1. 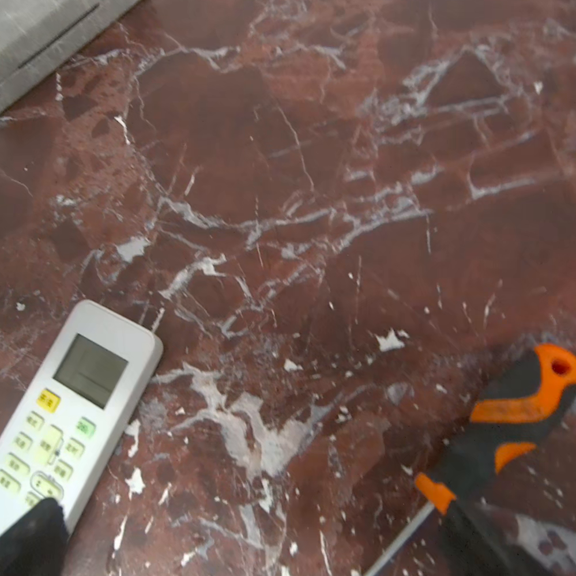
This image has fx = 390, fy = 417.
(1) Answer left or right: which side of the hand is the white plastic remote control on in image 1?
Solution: Left
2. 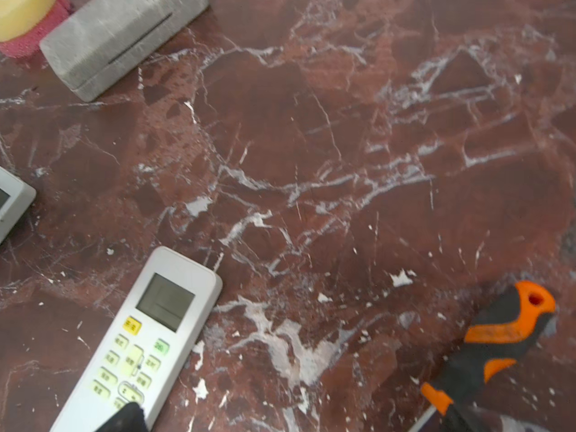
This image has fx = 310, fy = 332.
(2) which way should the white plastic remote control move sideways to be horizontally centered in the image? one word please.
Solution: Right
